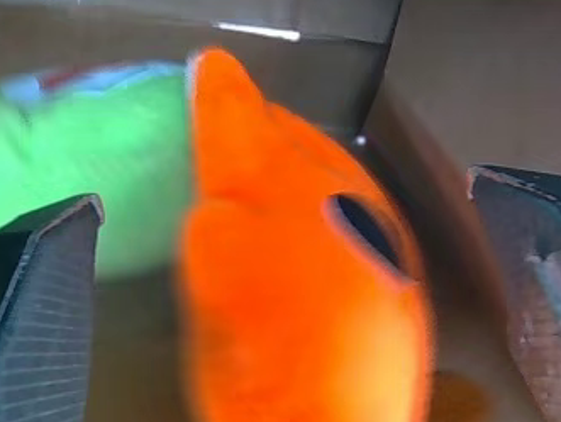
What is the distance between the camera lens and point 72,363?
0.278 feet

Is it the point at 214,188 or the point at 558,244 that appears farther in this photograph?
the point at 214,188

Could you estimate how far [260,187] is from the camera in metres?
0.156

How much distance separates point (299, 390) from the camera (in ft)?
0.453

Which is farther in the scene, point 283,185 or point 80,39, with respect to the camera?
point 80,39

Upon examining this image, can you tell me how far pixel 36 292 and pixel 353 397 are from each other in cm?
8.1

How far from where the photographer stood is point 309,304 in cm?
14.4

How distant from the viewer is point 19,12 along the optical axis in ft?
0.846

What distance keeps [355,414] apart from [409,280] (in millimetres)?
33

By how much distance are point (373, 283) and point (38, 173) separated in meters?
0.089

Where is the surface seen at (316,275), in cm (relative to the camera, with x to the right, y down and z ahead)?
(0.7, 1.4, 14.6)

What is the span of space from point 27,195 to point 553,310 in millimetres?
130

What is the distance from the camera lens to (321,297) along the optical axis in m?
0.144

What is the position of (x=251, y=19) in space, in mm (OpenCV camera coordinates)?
(-12, -82, 280)

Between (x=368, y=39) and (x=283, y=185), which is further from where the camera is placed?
(x=368, y=39)

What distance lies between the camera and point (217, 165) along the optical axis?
15.7 cm

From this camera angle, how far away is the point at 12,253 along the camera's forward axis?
0.077 metres
